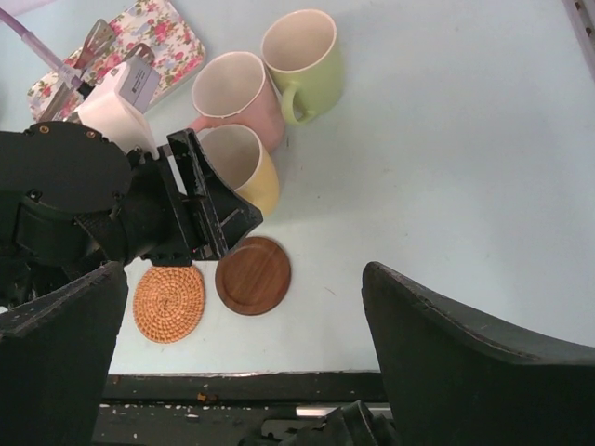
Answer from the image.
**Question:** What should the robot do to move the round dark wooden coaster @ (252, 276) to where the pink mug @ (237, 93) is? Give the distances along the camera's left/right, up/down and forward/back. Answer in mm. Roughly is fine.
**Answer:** left by 17 mm, then up by 208 mm, then forward by 1 mm

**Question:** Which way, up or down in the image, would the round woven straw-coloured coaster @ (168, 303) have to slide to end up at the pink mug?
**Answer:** up

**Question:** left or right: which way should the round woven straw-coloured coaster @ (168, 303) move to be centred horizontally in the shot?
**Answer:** right

